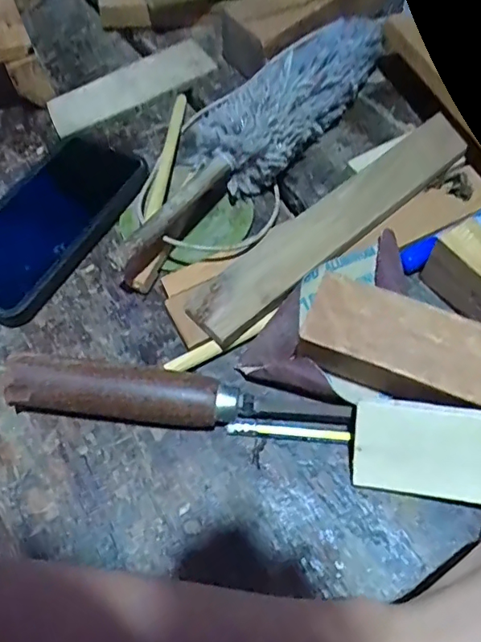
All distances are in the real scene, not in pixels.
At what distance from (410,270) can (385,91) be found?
0.209m

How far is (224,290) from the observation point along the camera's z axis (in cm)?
32.5

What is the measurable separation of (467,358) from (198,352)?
156 millimetres

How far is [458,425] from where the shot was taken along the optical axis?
0.263 meters

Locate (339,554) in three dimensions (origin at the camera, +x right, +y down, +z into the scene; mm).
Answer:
(53, 125, 274)

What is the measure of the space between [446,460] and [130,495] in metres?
0.174

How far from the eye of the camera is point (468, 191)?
1.232 ft

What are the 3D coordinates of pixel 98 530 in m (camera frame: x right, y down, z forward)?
(-0.078, 0.115, 0.282)

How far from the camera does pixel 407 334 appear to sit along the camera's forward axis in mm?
285

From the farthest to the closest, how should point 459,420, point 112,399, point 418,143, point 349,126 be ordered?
point 349,126 > point 418,143 > point 112,399 > point 459,420

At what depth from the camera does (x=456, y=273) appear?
12.77 inches

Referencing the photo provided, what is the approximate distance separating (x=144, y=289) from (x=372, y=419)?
17.2cm

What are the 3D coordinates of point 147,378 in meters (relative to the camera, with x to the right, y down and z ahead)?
(-0.053, 0.033, 0.295)

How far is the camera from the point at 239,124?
0.362 metres

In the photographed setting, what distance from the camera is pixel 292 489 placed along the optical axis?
0.291 meters

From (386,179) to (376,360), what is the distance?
15.8 centimetres

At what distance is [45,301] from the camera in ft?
1.168

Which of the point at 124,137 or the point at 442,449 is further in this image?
the point at 124,137

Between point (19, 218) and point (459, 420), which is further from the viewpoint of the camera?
point (19, 218)

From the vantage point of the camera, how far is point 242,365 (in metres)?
0.324

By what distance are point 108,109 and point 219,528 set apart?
13.56 inches

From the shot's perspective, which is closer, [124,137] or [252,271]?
[252,271]

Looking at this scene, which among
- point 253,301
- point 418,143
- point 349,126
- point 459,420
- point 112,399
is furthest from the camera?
point 349,126
